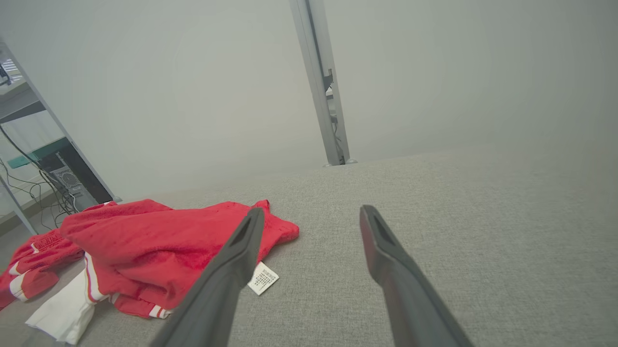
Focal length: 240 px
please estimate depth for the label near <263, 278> 232 mm
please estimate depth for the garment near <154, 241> 238 mm
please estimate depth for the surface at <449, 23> 491 mm
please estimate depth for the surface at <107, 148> 822 mm
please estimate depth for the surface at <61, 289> 303 mm
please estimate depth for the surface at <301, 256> 248 mm
